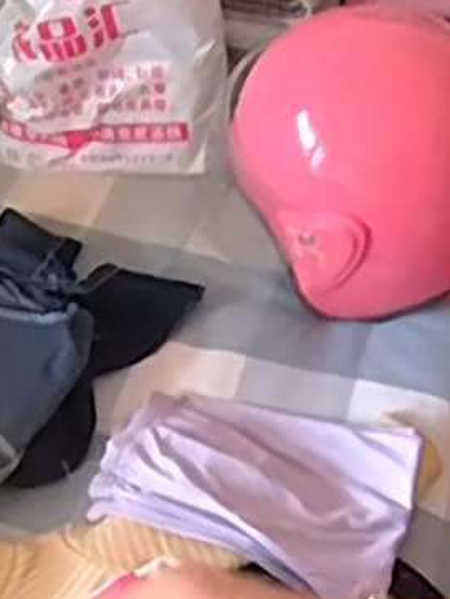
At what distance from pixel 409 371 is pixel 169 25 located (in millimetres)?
391

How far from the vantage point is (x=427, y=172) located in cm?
91.9

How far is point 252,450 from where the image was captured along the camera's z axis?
34.51 inches

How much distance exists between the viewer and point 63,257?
39.86 inches

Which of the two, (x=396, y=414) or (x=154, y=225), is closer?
(x=396, y=414)

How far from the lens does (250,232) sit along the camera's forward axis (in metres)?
1.04

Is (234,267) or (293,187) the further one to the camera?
(234,267)

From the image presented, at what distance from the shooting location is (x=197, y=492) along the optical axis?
0.83m

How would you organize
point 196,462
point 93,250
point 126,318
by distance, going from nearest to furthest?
point 196,462, point 126,318, point 93,250

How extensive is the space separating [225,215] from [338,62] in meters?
0.20

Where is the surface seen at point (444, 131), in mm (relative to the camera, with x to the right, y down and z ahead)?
(182, -140, 907)

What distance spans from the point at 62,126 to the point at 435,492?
1.694 feet

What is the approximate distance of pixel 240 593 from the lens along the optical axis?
0.35 metres

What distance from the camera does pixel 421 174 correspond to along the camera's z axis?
920 millimetres

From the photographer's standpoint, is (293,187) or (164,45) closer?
(293,187)

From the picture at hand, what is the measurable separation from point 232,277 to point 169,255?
7.2 cm

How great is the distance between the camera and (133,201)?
3.589ft

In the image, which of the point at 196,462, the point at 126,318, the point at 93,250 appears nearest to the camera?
the point at 196,462

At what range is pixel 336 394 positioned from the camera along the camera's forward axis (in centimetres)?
94.4

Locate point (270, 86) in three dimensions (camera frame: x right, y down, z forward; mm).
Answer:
(39, -183, 931)

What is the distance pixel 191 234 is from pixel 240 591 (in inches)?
28.76

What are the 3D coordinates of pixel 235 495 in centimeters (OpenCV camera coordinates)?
(0.8, 14.8, 82.4)

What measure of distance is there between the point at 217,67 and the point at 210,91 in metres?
0.03
